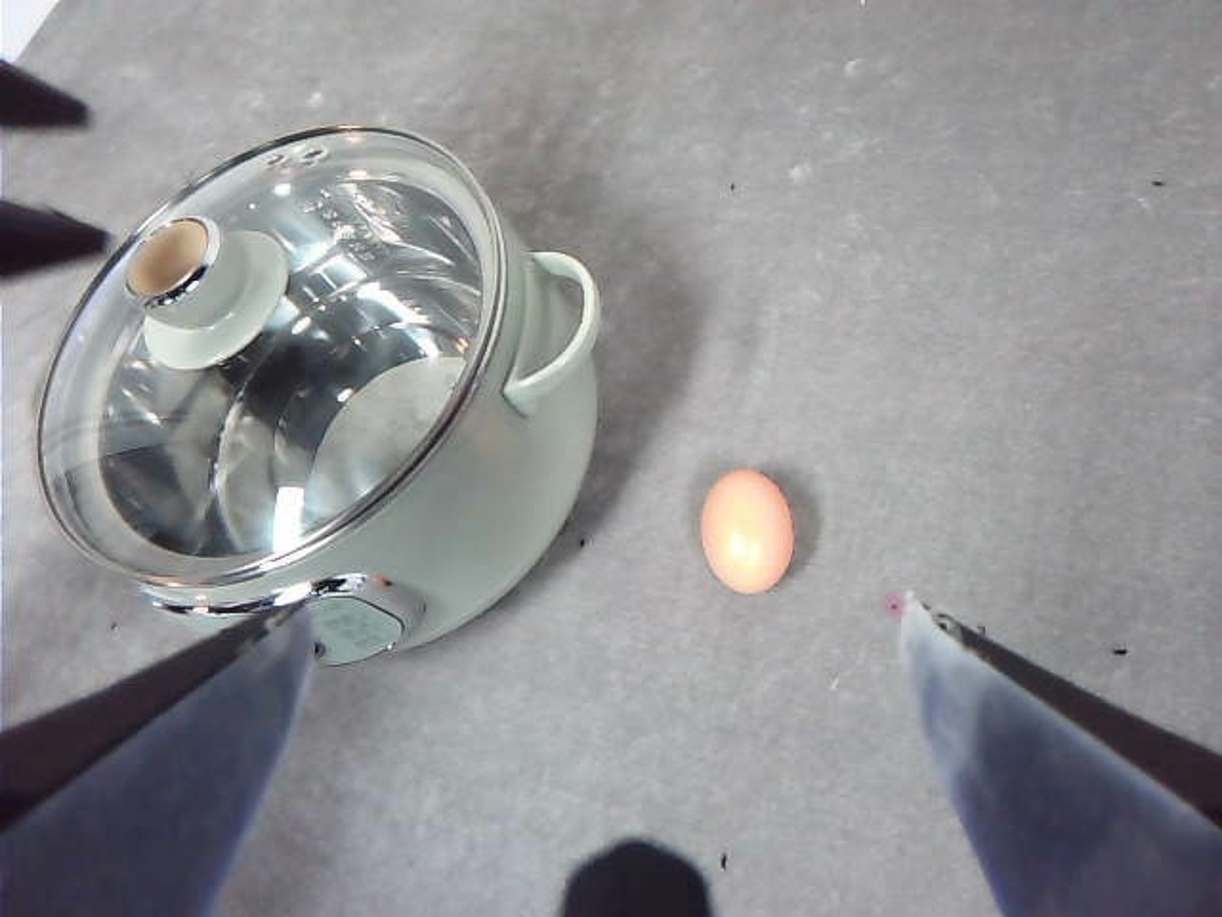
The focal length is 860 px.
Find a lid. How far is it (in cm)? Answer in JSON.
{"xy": [273, 352], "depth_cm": 48.0}
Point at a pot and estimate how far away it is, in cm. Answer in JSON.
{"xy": [319, 402], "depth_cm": 49.7}
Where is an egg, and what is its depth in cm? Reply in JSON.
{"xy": [745, 520], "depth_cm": 38.9}
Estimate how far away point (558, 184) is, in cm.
56.5
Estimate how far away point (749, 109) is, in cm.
54.2
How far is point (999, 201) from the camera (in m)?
0.460
